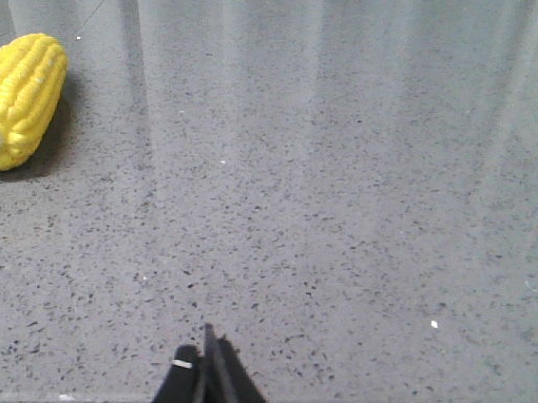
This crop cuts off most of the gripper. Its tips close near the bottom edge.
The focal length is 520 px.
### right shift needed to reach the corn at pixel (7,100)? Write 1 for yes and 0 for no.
0

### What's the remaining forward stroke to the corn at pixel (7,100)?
179 mm.

